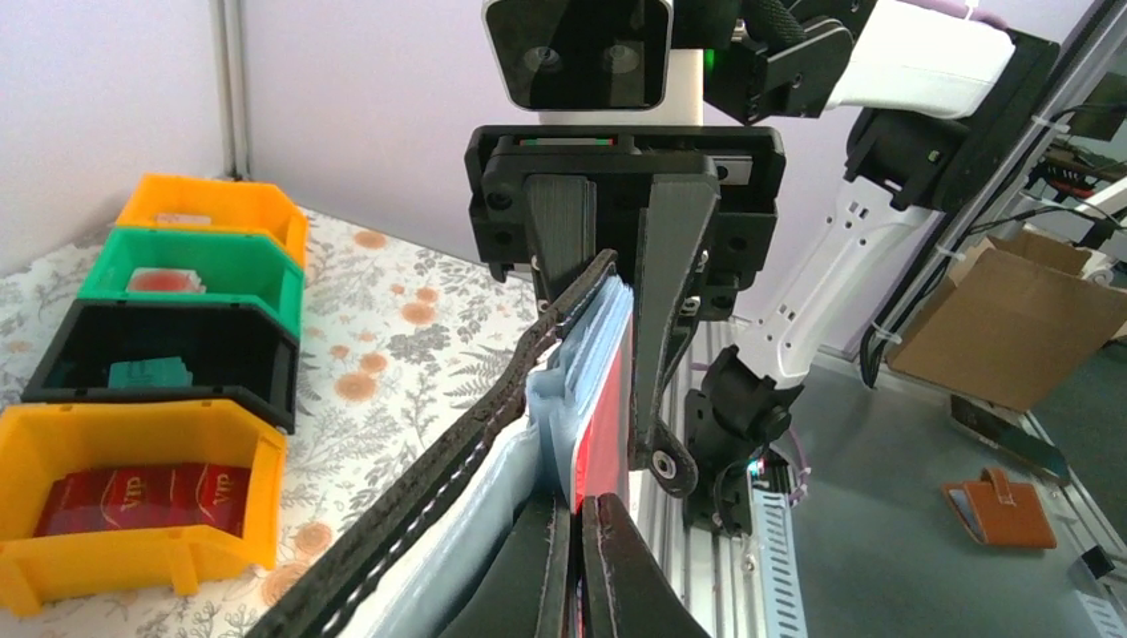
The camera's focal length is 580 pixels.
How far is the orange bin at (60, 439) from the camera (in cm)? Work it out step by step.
Actual size ≈ 12.9 cm
Edge pixels: (139, 405), (144, 587)
Apparent size = √((144 − 139)² + (587 − 405)²) = 182 px
Distance = focal length × actual size / apparent size = 580 × 12.9 / 182 = 41.1 cm
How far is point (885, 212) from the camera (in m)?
0.45
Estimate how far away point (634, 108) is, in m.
0.17
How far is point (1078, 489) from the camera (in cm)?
77.7
